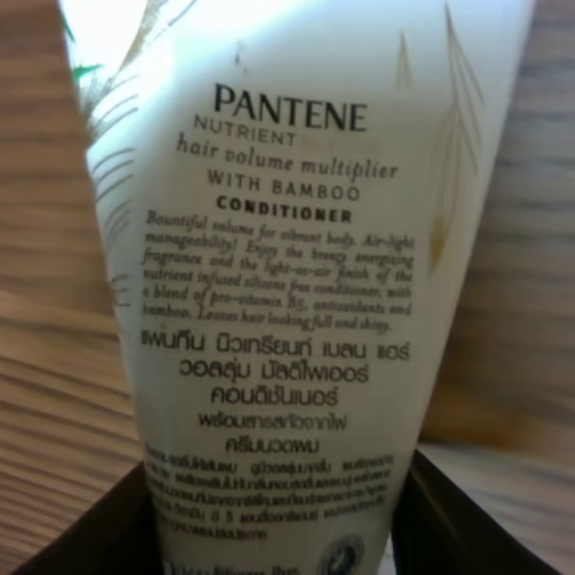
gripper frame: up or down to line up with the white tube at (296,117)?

up

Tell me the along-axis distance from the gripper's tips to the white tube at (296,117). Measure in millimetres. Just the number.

7

